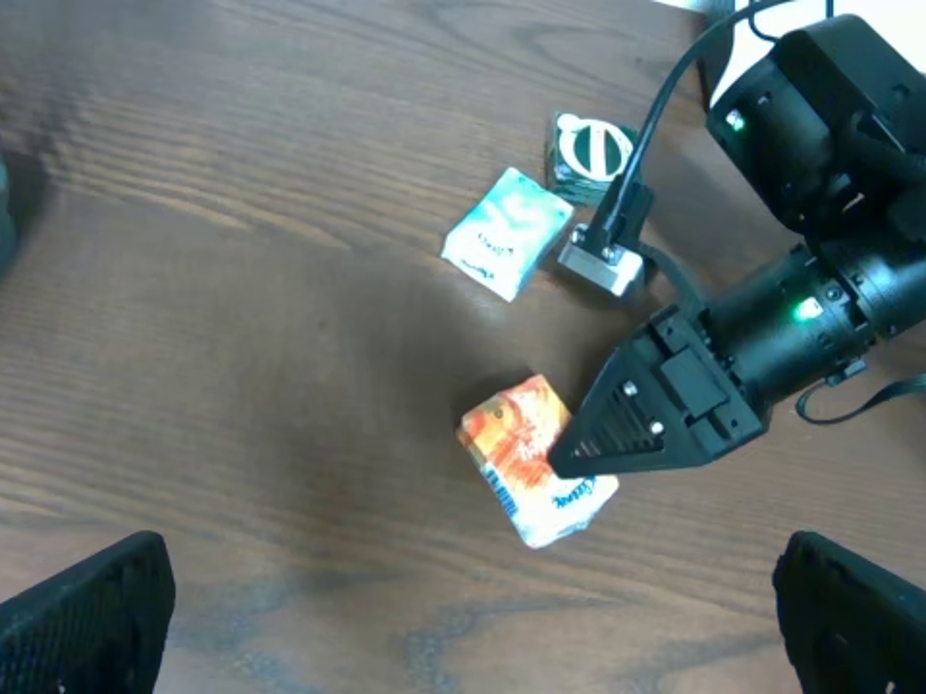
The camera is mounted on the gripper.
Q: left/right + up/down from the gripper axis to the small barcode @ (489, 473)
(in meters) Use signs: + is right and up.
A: [0.010, -0.127]
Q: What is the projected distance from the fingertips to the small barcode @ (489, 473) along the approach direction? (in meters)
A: 0.190
